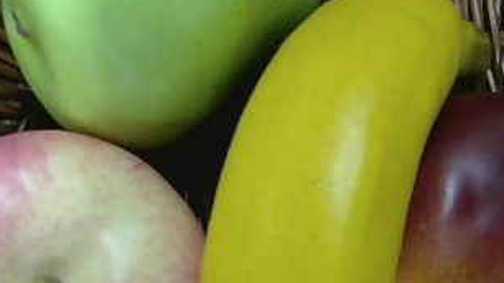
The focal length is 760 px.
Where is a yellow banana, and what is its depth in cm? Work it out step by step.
Pixel: (318, 178)
Edges: (207, 234), (393, 280)
Apparent size = sqrt((393 - 207)^2 + (280 - 234)^2) = 192 px
Physical size: about 3.9 cm
Depth = focal length * physical size / apparent size = 760 * 3.9 / 192 = 15.4 cm
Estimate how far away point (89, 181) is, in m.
0.16
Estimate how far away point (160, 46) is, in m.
0.17
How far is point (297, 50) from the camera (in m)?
0.17
